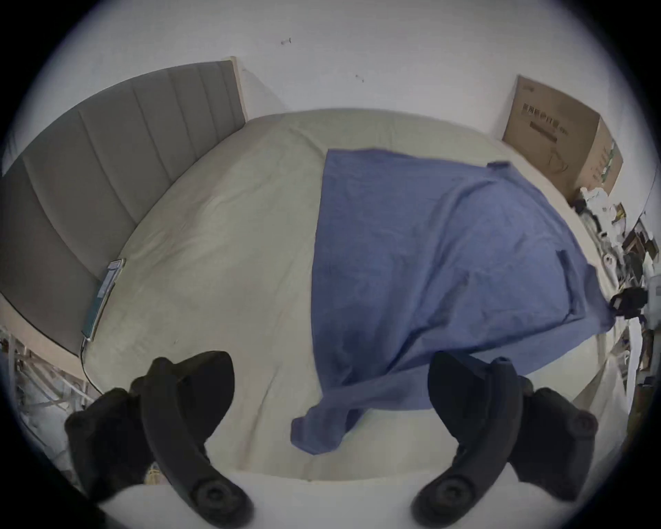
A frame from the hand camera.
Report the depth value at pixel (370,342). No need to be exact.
Approximately 16cm.
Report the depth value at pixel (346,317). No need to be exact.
Approximately 18cm.
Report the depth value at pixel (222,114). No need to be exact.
Approximately 55cm.
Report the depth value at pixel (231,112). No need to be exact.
Approximately 61cm.
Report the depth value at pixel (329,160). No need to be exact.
Approximately 36cm.
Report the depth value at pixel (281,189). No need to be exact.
Approximately 30cm.
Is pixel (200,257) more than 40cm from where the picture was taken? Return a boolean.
False
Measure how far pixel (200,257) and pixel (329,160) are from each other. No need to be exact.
Approximately 29cm.
